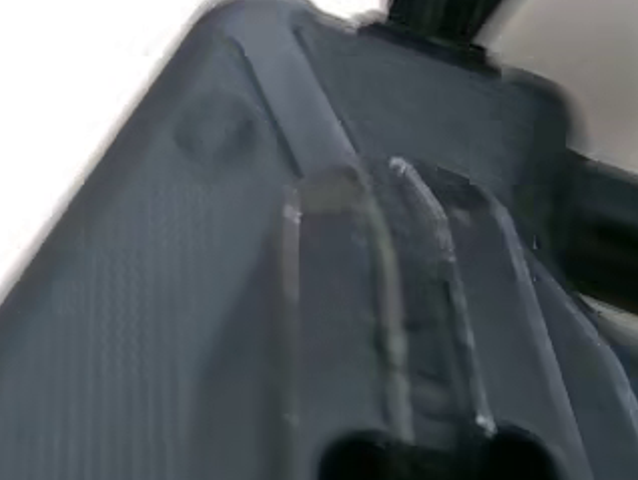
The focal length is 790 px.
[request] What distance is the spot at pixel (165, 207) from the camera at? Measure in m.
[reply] 0.093 meters
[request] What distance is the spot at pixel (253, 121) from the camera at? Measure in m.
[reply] 0.105 meters
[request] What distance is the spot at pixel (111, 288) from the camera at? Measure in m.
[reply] 0.088 meters
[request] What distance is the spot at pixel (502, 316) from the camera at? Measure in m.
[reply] 0.061 meters
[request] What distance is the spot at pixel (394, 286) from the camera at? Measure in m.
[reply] 0.062 meters
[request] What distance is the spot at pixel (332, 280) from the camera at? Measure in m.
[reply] 0.063 meters
